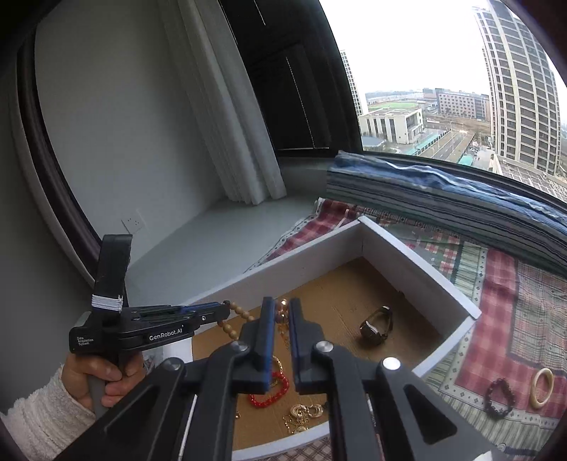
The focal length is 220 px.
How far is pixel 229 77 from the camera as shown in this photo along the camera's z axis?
57.8 cm

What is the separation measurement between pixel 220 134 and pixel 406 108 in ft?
2.167

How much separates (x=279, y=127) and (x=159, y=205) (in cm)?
63.8

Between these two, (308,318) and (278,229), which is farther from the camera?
(278,229)

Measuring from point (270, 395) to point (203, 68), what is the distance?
36.57 inches

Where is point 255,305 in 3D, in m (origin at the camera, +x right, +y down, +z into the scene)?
(-0.052, 0.126, 0.445)

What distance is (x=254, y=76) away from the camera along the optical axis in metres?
0.727

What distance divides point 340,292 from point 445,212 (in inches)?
13.41

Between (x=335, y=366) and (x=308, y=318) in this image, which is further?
(x=308, y=318)

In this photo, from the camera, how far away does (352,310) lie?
0.376 meters

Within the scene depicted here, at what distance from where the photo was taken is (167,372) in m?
0.058

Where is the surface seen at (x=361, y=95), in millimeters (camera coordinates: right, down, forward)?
(263, -484, 546)

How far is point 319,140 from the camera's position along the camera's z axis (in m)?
0.764

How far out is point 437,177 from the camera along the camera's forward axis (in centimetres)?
42.1

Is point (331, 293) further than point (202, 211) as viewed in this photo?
No

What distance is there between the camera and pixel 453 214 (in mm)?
409

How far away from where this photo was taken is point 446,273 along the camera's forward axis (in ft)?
1.171

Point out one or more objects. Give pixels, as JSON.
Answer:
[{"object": "black bead bracelet", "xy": [498, 399]}, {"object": "dark metal ring", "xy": [377, 325]}, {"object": "red-checked patchwork cloth", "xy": [503, 305]}, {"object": "pale wooden bangle", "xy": [540, 388]}]
